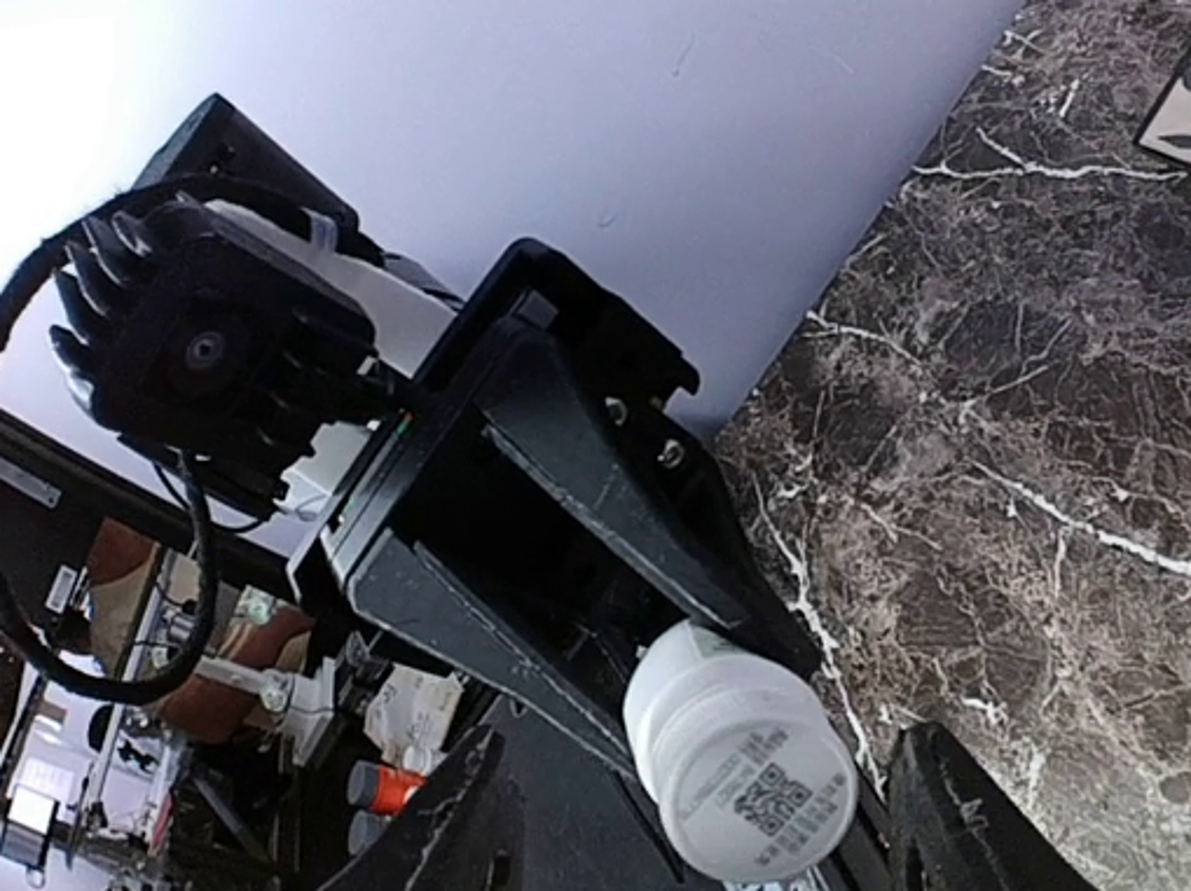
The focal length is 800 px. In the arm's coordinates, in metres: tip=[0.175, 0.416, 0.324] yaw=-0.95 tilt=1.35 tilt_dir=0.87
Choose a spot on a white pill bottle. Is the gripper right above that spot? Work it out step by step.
White pill bottle: at (749, 775)
Going straight down, the gripper lands at: (706, 764)
Offset right in the image ≈ 0.005 m
Offset up in the image ≈ -0.003 m
Image right, in the arm's axes = (cos(yaw), sin(yaw)) = (cos(-0.95), sin(-0.95)) = (0.582, -0.813)
Image up, in the arm's axes = (-sin(yaw), cos(yaw)) = (0.813, 0.582)
Move = offset right × image right + offset up × image up = 0.005 × (0.582, -0.813) + (-0.003) × (0.813, 0.582) = (0.000, -0.006) m
Goal = tip + move = (0.175, 0.416) + (0.000, -0.006) = (0.175, 0.410) m
Distance to move = √(0.000² + (-0.006)²) = 0.006 m
Lined up (within 0.02 m)? 0.006 < 0.02, so yes
